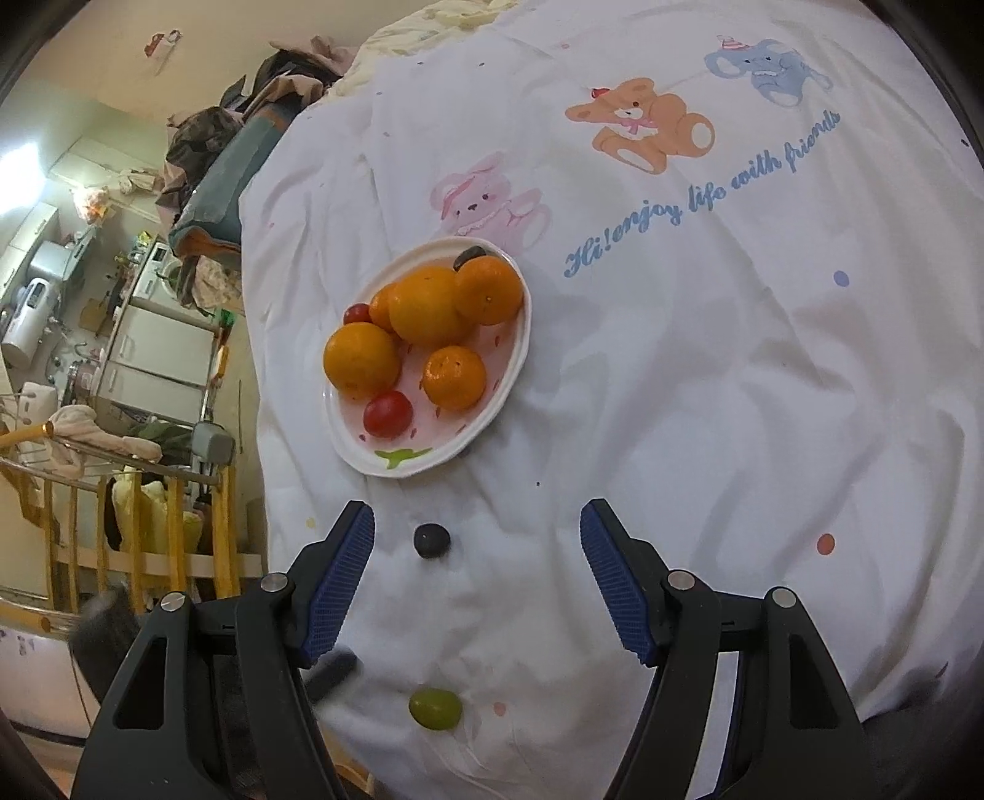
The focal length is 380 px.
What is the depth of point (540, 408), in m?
0.224
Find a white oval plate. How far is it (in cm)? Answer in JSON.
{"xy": [425, 464], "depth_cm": 23.5}
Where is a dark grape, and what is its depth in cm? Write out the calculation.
Position in the image: (431, 540)
Endpoints: (413, 541), (451, 541)
Span in pixels = 451 - 413 = 38 px
Actual span ≈ 2.5 cm
Distance from the camera = focal length × actual span / span in pixels = 380 × 2.5 / 38 = 25.0 cm
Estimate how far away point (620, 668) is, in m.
0.140
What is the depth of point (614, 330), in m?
0.202
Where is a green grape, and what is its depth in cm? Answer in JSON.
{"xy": [435, 708], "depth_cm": 17.6}
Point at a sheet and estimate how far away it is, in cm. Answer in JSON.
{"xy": [738, 400], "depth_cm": 16.1}
